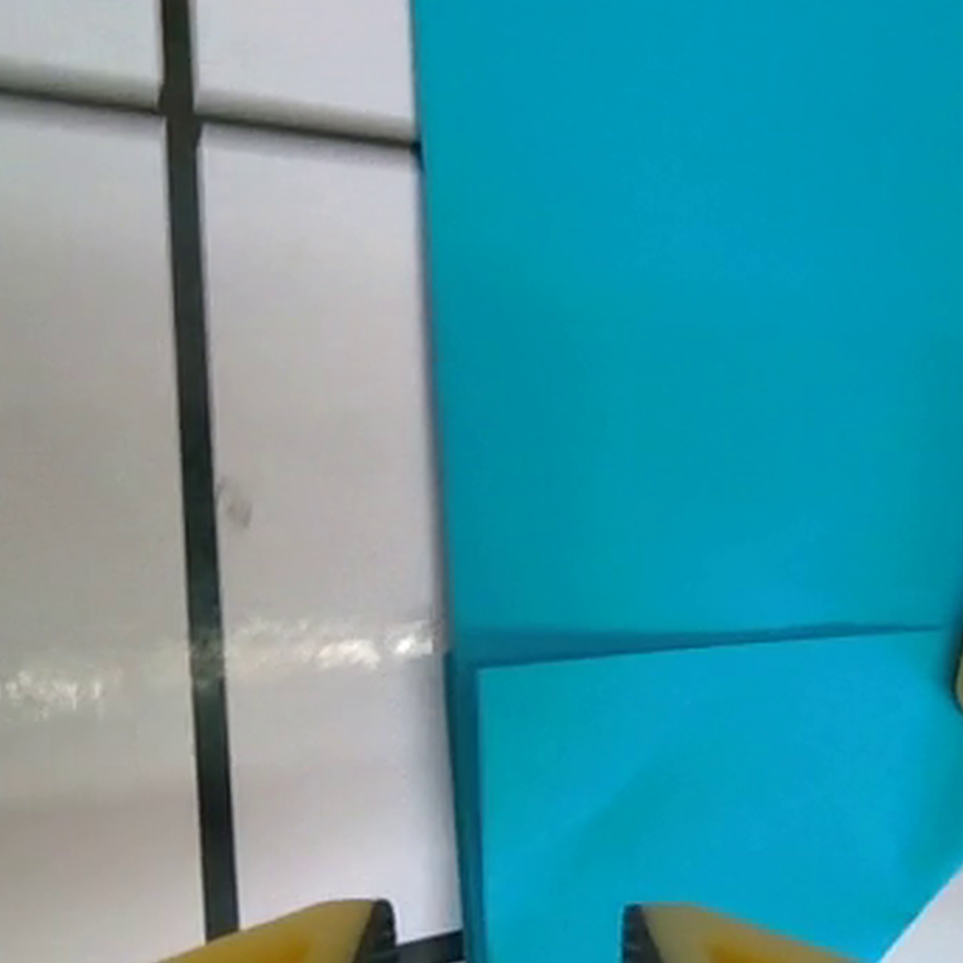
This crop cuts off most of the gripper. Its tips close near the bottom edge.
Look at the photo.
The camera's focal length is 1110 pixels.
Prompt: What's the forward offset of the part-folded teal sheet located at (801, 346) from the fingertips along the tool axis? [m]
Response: In the gripper's forward direction, the gap from the tips to the part-folded teal sheet located at (801, 346) measures 0.090 m.

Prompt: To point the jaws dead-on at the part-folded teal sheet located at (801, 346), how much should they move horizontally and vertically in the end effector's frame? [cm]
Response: Aligning the claw with the part-folded teal sheet located at (801, 346) in the gripper's frame takes 4.3 cm right and 2.7 cm up.

